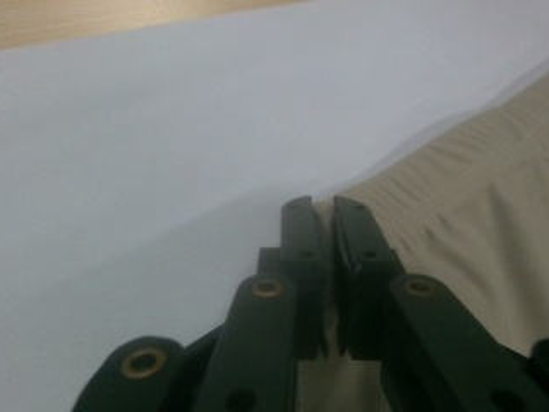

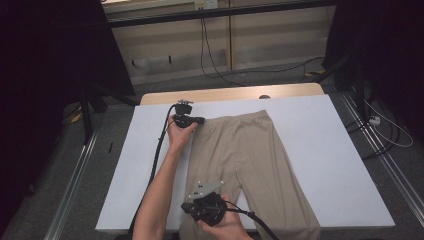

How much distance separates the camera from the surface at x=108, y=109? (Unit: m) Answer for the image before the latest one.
roughly 0.130m
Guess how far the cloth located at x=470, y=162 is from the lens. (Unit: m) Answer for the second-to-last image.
roughly 0.139m
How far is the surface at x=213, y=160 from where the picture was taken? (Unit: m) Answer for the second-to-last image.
roughly 0.128m
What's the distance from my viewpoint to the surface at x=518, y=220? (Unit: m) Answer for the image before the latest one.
roughly 0.127m
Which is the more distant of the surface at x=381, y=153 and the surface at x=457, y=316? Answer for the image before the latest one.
the surface at x=381, y=153
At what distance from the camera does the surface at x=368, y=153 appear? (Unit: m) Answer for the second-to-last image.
roughly 0.143m
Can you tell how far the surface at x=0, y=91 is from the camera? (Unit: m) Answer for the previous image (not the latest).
roughly 0.125m
